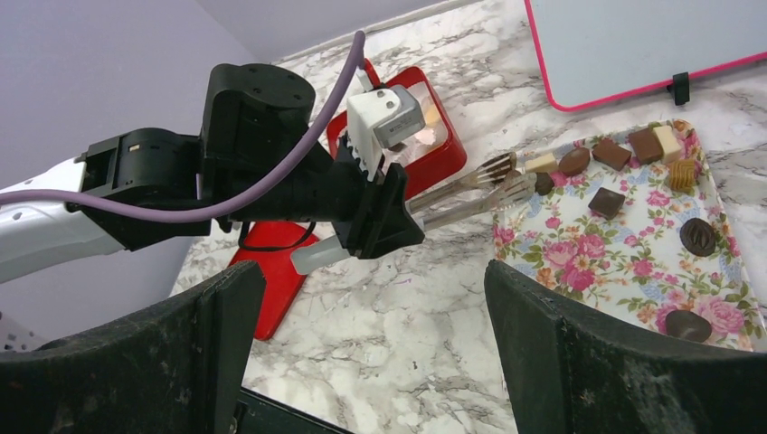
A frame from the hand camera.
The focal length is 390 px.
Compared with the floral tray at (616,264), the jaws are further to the left in the image.
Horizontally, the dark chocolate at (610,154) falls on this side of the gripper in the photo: right
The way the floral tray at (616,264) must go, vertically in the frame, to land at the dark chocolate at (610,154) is up.
